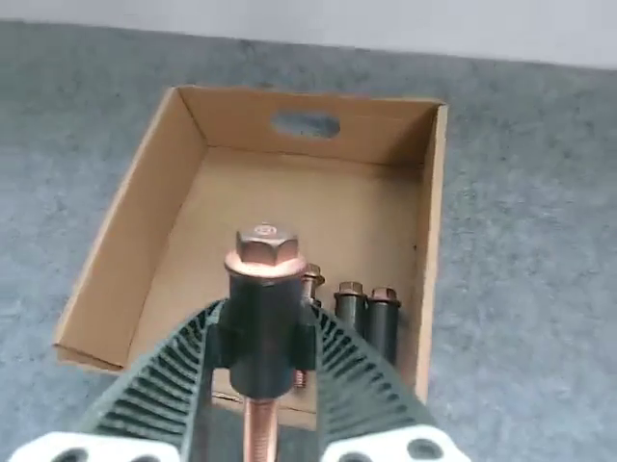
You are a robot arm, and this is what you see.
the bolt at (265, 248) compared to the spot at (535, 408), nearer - the bolt at (265, 248)
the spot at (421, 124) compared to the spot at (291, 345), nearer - the spot at (291, 345)
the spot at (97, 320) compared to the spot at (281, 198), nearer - the spot at (97, 320)
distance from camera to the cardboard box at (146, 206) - 0.28 m
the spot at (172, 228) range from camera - 0.31 m
